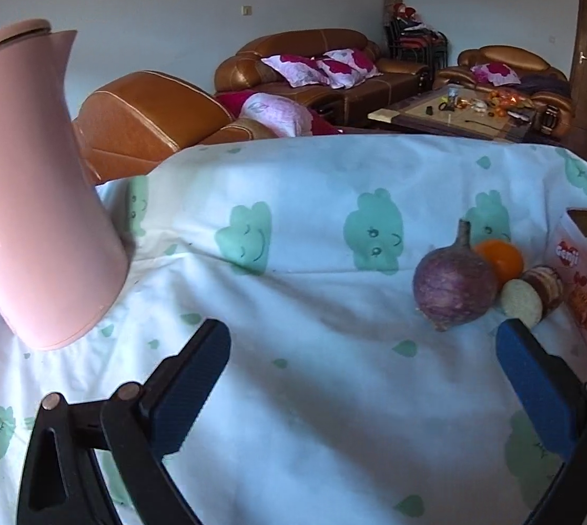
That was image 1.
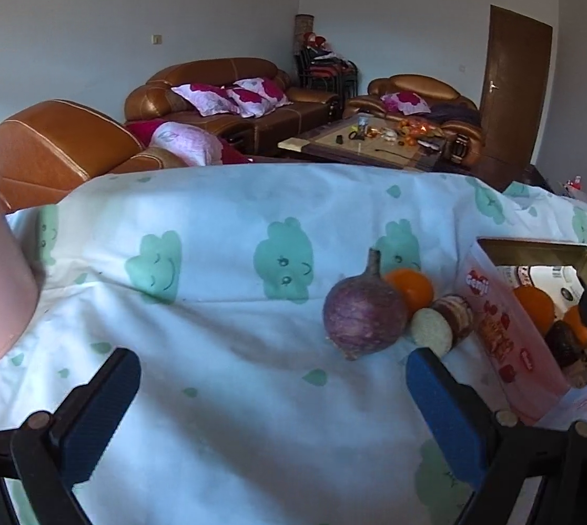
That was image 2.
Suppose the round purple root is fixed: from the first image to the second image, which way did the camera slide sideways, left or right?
right
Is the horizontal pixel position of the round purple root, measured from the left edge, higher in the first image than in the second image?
yes
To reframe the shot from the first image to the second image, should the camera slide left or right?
right
